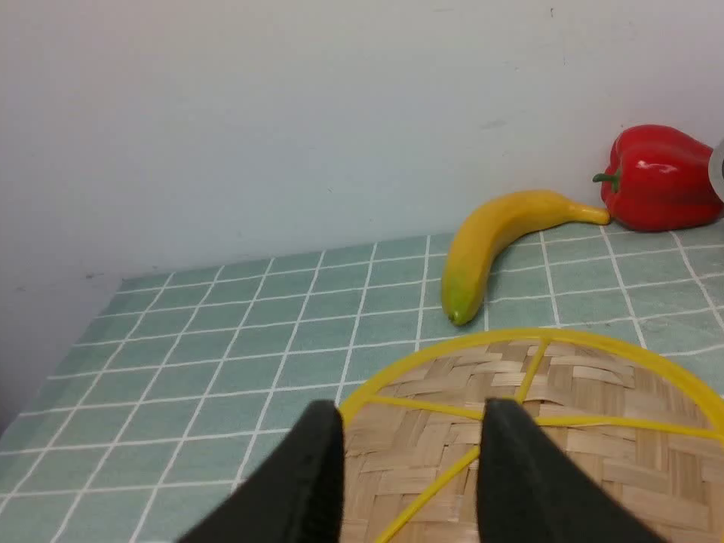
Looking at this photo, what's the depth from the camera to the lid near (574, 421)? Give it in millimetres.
323
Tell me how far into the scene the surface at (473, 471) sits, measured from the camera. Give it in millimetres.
311
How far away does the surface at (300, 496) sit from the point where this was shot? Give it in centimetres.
8.3
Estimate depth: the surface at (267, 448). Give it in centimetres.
40.3
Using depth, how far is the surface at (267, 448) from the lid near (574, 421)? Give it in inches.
7.1
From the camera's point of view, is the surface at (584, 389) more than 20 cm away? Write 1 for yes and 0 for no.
1
